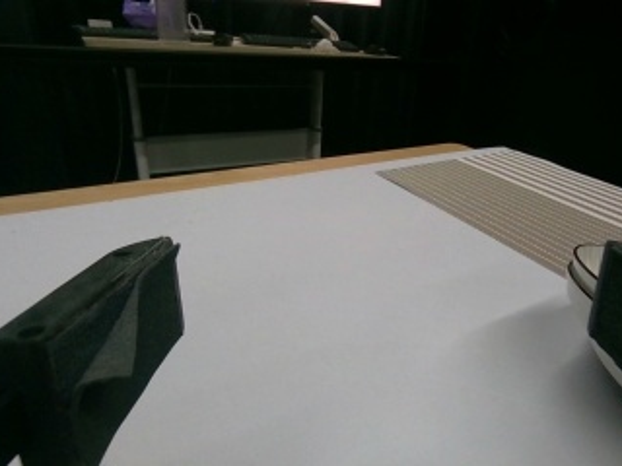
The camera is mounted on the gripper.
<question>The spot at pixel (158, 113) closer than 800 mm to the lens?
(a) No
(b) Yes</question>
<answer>(a)</answer>
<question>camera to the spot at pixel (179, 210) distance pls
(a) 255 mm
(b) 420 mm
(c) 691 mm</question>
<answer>(b)</answer>
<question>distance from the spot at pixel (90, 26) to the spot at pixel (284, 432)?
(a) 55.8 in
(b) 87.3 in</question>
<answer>(a)</answer>
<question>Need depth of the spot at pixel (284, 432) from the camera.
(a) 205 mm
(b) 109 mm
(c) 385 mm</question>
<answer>(a)</answer>
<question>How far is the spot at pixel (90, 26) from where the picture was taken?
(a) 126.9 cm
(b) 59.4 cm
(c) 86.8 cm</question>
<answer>(a)</answer>
